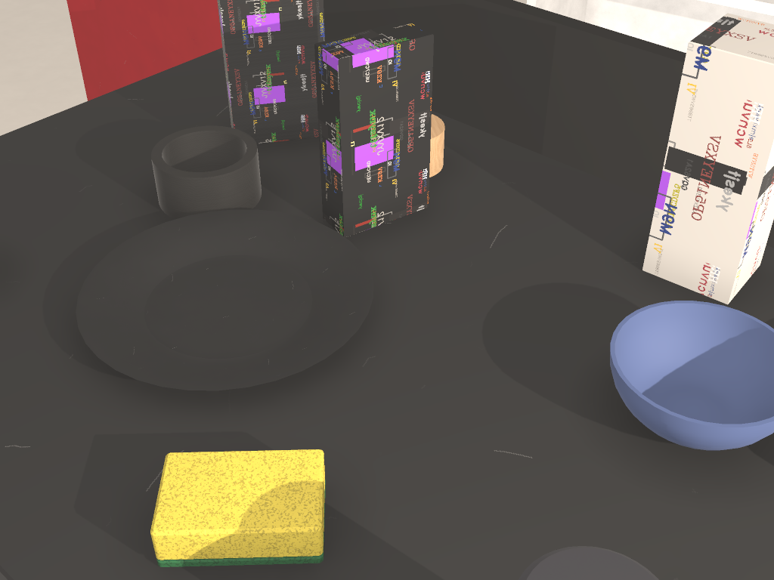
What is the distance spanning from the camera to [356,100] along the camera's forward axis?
771 mm

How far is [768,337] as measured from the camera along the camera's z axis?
0.668 m

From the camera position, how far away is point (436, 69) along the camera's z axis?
1068mm

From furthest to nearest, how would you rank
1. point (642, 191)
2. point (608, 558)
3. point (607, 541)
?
point (642, 191) → point (607, 541) → point (608, 558)

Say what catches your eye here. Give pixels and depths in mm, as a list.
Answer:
- bowl (696, 373): 695 mm
- box (718, 163): 713 mm

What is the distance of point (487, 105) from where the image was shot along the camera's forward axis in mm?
1041

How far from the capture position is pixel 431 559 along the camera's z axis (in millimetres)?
575

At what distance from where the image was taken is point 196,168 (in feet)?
3.016

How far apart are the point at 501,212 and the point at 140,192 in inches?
13.32

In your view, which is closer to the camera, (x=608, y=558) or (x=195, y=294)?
(x=608, y=558)

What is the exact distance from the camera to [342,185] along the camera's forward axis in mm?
810

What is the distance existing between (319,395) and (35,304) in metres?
0.255

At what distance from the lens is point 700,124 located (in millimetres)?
707

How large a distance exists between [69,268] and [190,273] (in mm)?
105

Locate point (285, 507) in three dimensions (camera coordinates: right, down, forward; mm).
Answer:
(-60, 128, 566)

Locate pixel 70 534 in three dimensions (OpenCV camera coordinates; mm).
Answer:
(-194, 150, 590)

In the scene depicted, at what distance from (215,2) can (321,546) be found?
116.5cm

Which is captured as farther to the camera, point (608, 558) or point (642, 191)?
point (642, 191)
